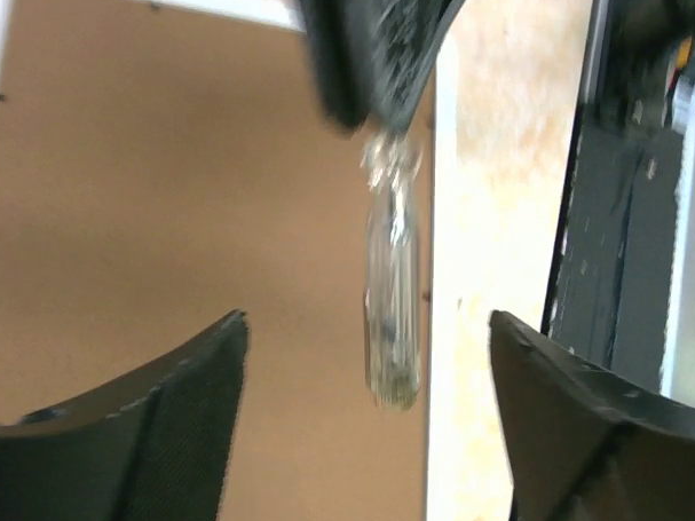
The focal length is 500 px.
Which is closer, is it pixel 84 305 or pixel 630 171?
pixel 84 305

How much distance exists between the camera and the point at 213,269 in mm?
365

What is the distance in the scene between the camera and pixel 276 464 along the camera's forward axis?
0.354m

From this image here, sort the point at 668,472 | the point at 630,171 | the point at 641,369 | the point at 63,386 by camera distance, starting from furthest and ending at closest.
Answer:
the point at 630,171 → the point at 641,369 → the point at 63,386 → the point at 668,472

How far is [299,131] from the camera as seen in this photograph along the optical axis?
1.297ft

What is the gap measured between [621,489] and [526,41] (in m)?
0.472

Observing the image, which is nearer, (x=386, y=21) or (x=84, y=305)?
(x=386, y=21)

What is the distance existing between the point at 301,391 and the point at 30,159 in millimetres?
250

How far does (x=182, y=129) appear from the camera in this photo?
0.376m

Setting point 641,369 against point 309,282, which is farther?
point 641,369

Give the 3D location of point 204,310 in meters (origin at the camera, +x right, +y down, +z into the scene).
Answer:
(-0.102, 0.036, 0.359)

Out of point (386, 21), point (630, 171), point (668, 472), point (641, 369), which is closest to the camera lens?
point (668, 472)

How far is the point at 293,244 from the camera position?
0.381 metres

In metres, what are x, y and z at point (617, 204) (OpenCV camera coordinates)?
(0.251, -0.052, 0.447)

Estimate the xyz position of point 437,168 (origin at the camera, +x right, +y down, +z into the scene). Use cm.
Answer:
(7.7, -7.8, 41.7)

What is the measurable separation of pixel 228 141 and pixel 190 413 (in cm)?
30.8

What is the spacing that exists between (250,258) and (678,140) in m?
0.428

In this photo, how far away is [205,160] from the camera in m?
0.376

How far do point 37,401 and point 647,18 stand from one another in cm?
57.6

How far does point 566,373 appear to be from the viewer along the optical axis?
0.099m

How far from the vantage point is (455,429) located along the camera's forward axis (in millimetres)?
385

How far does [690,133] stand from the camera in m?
0.477

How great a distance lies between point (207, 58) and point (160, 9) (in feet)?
0.169
